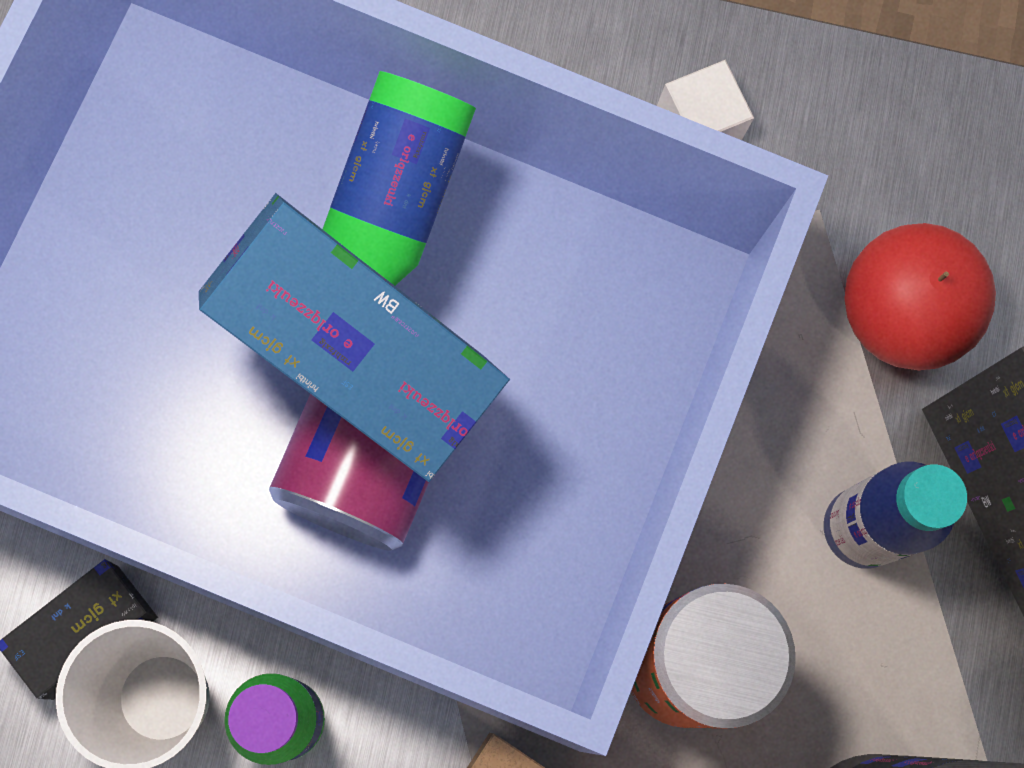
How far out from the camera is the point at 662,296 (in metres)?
0.919

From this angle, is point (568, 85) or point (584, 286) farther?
point (584, 286)

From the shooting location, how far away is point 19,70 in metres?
0.817

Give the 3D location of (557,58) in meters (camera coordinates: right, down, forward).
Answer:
(0.026, -0.186, 0.947)

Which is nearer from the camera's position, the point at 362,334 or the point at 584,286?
the point at 362,334

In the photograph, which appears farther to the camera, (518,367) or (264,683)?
(518,367)

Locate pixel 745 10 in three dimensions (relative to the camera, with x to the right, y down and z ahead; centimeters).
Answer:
(13.5, -21.6, 96.0)

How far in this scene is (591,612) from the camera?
34.72 inches

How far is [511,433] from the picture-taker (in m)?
0.899

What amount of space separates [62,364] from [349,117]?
208mm

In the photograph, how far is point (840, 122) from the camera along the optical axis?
0.949 meters

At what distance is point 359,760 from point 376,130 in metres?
0.324

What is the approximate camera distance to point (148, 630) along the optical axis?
78.1 centimetres

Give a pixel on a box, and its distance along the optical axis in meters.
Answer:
(70,624), 0.828 meters

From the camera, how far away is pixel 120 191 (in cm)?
91.3

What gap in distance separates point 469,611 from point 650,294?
201mm

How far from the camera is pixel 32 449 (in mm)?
882

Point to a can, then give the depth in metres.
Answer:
(716, 660), 0.762 metres

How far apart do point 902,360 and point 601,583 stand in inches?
7.82
